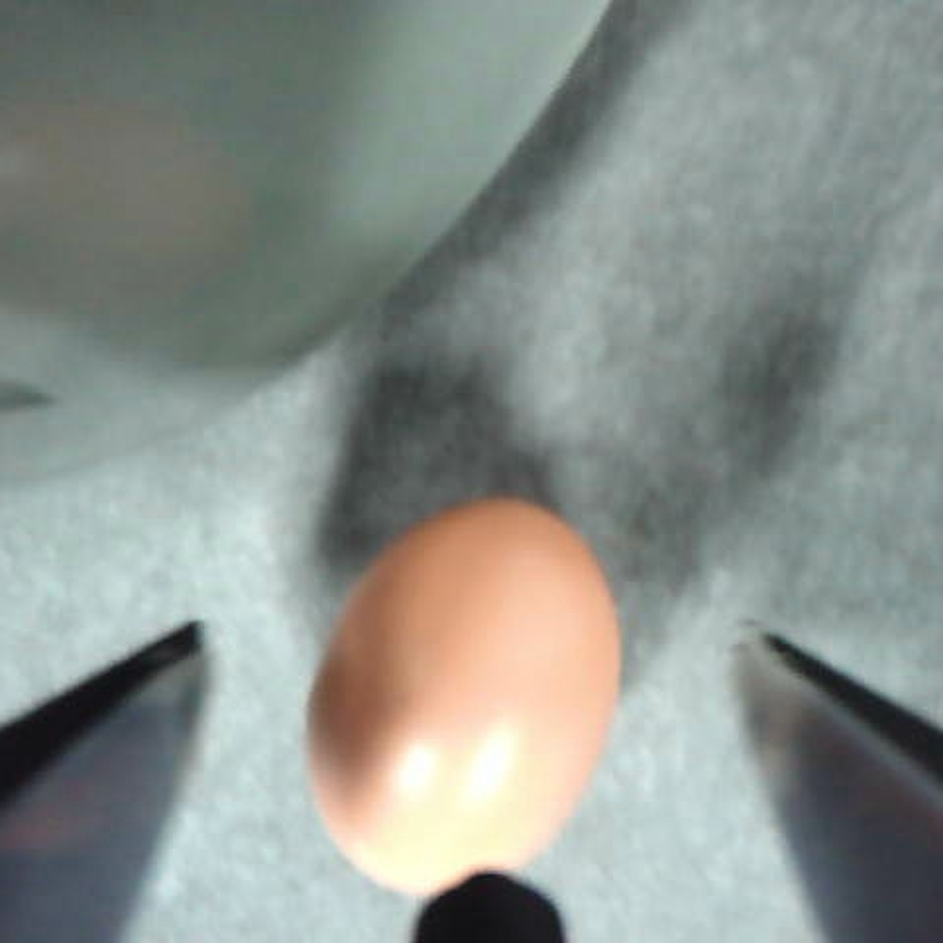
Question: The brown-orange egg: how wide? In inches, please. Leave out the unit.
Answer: 1.6

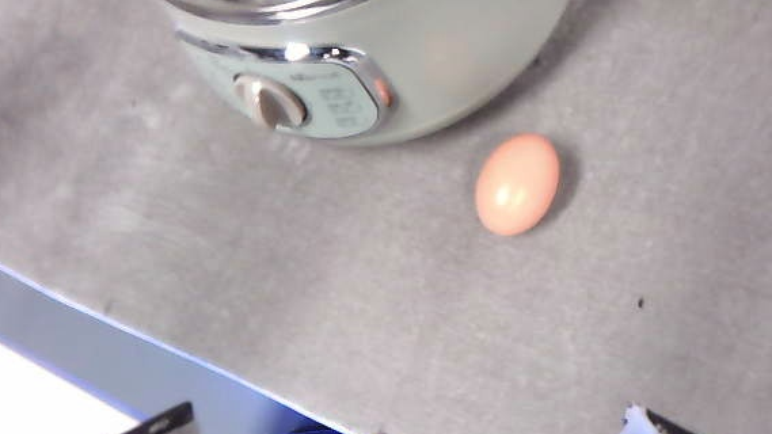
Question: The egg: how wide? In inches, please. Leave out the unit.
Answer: 1.7

